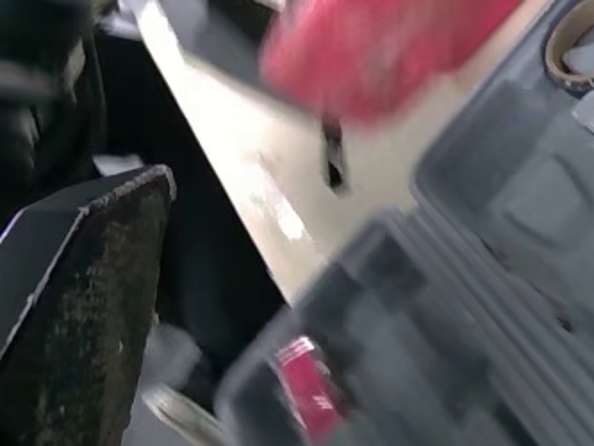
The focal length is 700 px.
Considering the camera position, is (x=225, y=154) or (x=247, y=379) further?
(x=225, y=154)

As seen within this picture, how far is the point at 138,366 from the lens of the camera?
8.7 cm

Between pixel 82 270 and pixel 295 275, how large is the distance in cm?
27.0

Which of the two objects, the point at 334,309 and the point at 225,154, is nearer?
the point at 334,309

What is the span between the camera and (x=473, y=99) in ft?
0.92

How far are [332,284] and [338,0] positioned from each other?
0.654 feet

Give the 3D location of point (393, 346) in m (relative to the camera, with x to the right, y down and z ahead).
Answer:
(0.036, 0.046, 0.270)

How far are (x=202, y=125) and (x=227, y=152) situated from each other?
0.05m

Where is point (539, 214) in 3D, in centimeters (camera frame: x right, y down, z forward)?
(8.5, -0.3, 24.2)

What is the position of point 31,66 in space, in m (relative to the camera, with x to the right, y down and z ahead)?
(-0.103, -0.061, 0.274)

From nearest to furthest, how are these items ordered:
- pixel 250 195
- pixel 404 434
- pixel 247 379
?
pixel 404 434 → pixel 247 379 → pixel 250 195

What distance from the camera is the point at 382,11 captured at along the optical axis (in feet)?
0.32

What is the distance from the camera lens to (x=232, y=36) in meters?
0.14

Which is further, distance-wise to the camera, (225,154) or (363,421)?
(225,154)

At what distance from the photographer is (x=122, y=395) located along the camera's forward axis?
0.08 m

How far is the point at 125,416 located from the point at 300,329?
212 mm

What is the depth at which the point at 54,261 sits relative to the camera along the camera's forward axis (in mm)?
68

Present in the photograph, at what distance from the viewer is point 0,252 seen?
7.1 centimetres

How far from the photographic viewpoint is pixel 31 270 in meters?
0.07

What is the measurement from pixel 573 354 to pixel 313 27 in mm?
151

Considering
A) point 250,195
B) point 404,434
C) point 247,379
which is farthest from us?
point 250,195

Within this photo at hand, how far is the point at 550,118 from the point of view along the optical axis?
0.843 ft

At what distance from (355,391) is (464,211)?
7.9 cm
